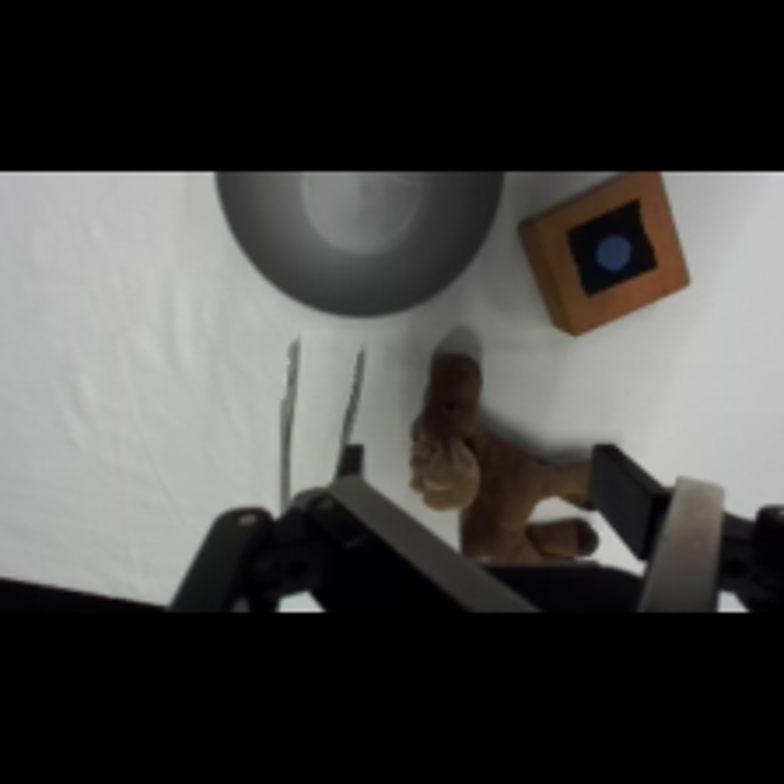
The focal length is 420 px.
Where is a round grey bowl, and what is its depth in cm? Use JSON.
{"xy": [344, 243], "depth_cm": 31.6}
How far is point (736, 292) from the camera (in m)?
0.329
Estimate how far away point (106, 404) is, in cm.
35.9
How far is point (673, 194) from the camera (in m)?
0.309
